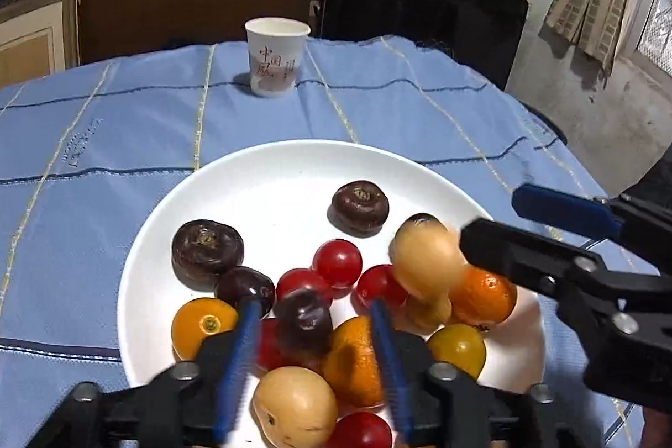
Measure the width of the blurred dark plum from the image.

25 mm

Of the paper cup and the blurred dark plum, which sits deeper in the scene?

The paper cup

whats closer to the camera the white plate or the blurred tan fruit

The blurred tan fruit

